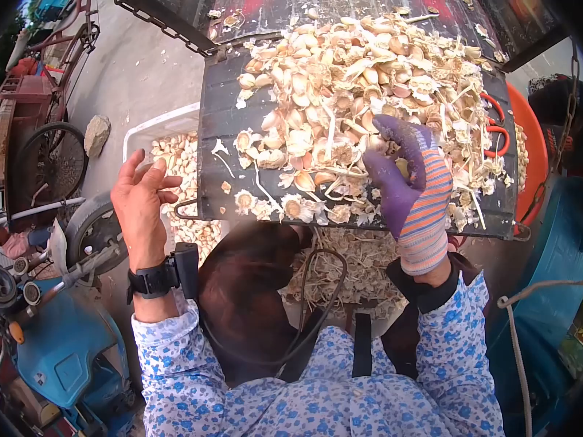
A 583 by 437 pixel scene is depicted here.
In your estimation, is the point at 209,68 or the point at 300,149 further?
the point at 209,68

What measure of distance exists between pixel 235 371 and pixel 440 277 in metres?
0.374

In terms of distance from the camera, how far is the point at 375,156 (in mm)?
193

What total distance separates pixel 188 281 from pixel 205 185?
0.156 metres

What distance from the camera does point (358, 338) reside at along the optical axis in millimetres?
357

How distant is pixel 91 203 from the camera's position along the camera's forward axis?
1.734 ft

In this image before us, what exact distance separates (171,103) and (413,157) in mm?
1007

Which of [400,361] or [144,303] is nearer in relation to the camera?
[144,303]

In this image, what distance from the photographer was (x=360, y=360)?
1.011 ft

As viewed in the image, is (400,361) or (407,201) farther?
(400,361)

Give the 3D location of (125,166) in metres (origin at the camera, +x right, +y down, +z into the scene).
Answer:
(-0.206, -0.067, 0.217)

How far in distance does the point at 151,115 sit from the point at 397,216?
108.7cm

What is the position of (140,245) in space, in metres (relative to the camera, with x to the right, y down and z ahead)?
(-0.159, 0.028, 0.196)

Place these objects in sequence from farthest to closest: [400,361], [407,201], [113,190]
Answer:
[400,361] → [113,190] → [407,201]

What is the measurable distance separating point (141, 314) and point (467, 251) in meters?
0.917

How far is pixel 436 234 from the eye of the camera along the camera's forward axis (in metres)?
0.169

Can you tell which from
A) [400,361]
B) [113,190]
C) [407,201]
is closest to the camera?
[407,201]

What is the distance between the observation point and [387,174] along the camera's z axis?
18.2cm

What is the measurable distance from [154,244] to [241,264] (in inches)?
5.56

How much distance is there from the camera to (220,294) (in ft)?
0.905

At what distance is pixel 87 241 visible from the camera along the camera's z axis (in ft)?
1.995

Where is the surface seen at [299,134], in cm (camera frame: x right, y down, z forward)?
(1.1, -10.5, 26.7)

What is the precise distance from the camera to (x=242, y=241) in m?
0.402
